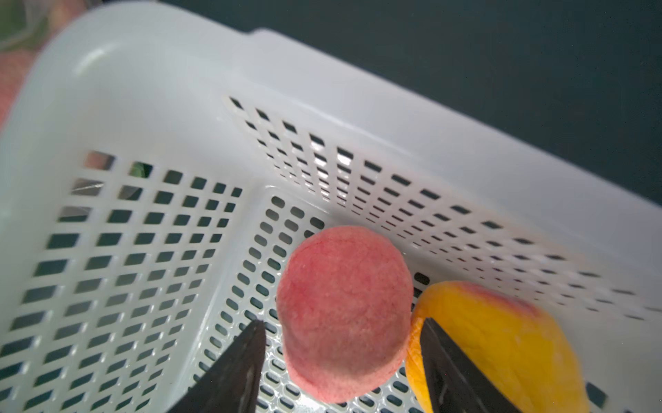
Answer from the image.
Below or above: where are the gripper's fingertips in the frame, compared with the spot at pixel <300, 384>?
In the frame, the gripper's fingertips are above the spot at pixel <300, 384>.
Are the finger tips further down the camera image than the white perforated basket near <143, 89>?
Yes.
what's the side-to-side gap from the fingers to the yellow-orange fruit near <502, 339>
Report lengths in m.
Something like 0.062 meters to the right.
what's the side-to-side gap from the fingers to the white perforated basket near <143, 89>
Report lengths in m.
Something like 0.070 meters to the left.
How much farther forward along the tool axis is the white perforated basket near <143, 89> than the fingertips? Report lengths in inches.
About 1.0 inches.
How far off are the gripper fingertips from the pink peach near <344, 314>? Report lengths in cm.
roughly 1.3 centimeters
